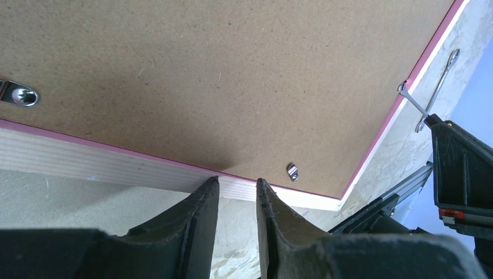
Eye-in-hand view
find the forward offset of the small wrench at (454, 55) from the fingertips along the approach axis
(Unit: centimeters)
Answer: 26.0
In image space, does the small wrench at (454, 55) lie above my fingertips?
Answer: yes
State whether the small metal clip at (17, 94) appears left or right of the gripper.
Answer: left
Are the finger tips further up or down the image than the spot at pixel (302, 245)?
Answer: up
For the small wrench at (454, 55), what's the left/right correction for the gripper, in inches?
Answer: right: 12.4
